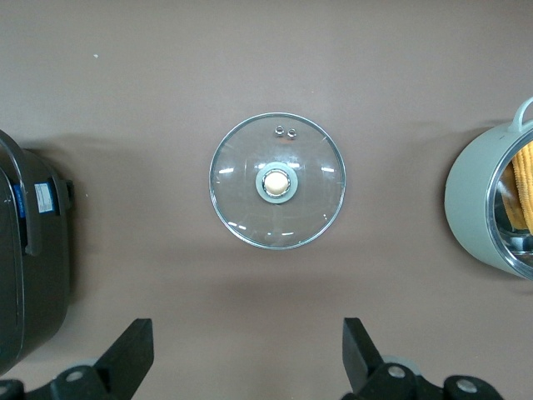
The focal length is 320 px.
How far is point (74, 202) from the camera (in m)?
0.59
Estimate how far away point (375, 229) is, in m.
0.57
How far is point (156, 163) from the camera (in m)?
0.57
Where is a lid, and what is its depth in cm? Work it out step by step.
Position in the image: (278, 175)
Endpoints: (277, 112), (277, 248)
Size in pixels = 248 - 112 = 136 px
Physical size ~ 23.9 cm
Distance from the camera = focal length * physical size / size in pixels = 320 * 23.9 / 136 = 56.2 cm
